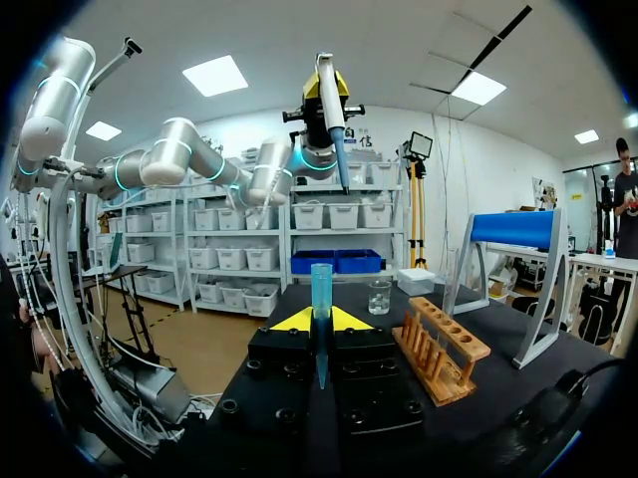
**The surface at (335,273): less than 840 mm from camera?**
no

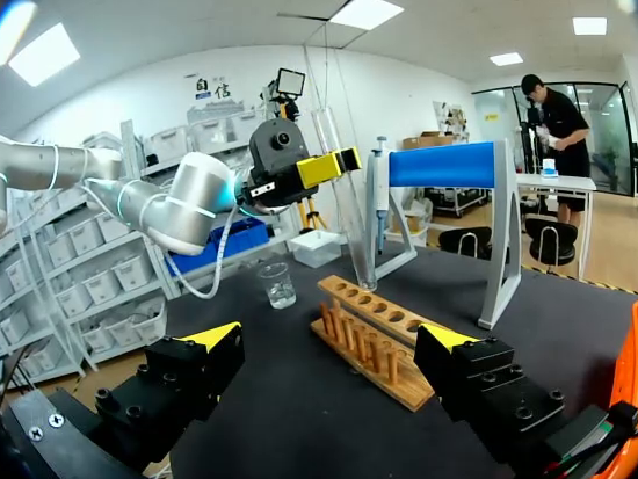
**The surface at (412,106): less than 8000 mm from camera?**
yes

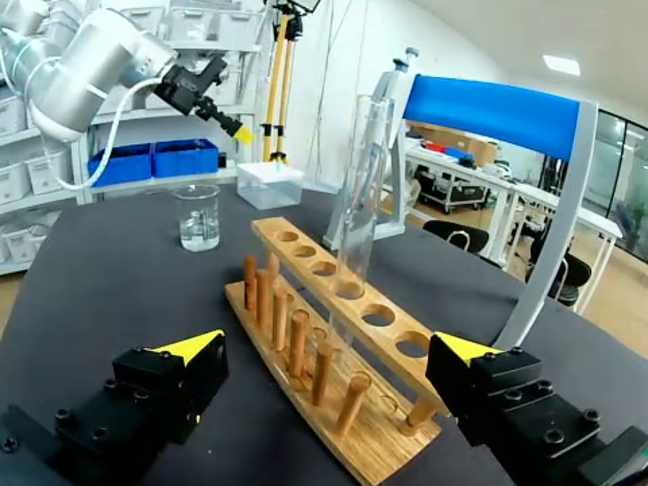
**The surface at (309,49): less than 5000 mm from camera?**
yes

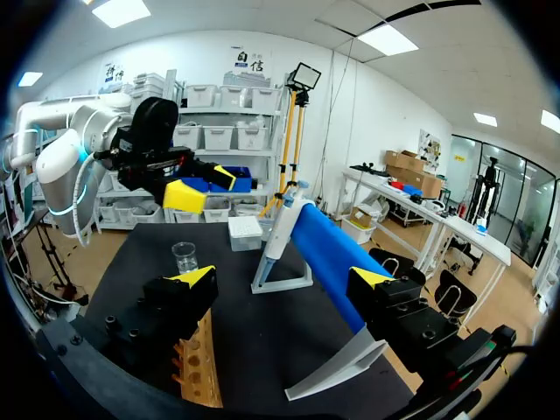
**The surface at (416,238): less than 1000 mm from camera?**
no

